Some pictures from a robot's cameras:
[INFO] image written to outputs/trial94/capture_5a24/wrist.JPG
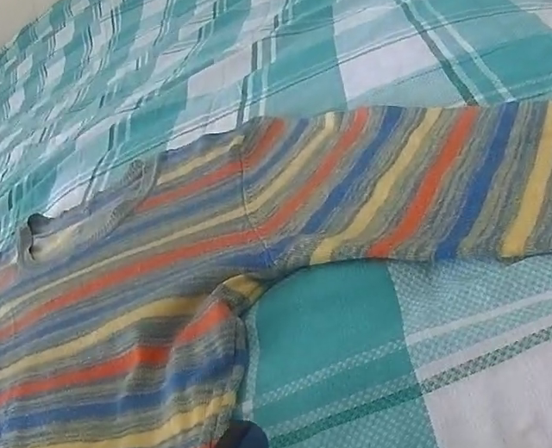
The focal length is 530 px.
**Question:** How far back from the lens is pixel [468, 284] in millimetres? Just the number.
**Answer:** 214

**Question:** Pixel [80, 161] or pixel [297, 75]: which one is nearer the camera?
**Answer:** pixel [297, 75]

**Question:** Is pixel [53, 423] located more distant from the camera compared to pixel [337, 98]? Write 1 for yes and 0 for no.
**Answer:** 0

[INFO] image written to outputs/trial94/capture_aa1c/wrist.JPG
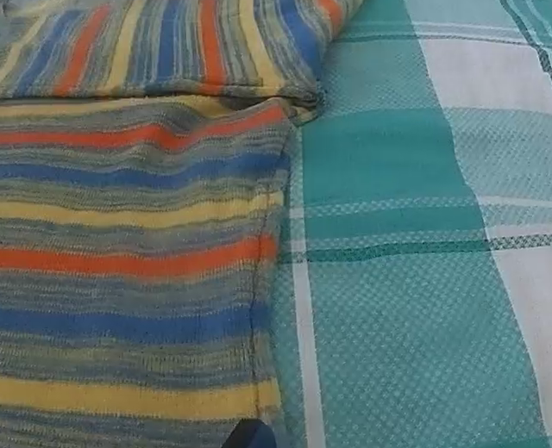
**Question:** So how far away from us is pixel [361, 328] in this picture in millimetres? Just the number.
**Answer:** 177

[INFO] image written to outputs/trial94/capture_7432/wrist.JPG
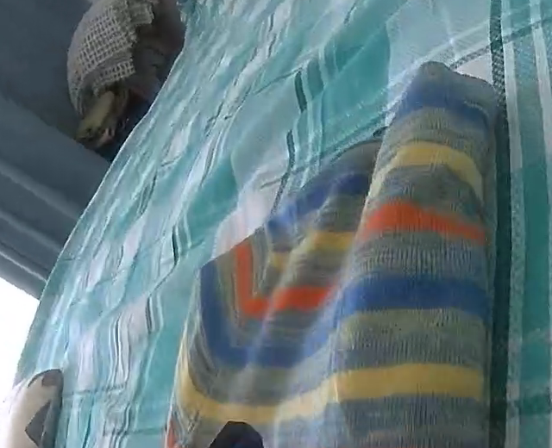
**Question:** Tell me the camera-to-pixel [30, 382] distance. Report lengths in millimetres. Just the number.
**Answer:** 720

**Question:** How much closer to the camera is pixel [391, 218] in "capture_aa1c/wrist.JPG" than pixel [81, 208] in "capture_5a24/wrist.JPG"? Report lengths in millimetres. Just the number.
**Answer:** 280

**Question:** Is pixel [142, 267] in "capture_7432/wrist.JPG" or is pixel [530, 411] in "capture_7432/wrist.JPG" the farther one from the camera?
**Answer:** pixel [142, 267] in "capture_7432/wrist.JPG"

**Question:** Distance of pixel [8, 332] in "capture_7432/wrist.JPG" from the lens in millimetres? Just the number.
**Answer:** 2112

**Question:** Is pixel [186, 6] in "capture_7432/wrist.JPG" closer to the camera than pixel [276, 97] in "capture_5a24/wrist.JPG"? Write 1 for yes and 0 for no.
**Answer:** 0

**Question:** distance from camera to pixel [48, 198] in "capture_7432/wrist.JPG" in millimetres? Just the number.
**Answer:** 2000

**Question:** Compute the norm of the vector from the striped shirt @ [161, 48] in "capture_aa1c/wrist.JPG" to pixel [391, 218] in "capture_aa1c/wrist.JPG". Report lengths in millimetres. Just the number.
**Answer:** 186

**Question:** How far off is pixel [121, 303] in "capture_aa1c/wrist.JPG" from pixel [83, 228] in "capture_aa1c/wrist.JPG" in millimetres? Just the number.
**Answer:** 45

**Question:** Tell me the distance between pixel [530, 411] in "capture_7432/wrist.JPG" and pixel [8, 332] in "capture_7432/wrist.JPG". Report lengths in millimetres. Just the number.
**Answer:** 2392

